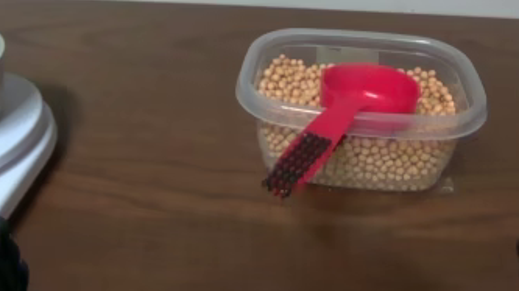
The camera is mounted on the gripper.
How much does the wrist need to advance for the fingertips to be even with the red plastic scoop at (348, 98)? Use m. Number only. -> 0.199
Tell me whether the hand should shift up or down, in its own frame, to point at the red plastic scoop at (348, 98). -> down
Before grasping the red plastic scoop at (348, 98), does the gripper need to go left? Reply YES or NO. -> NO
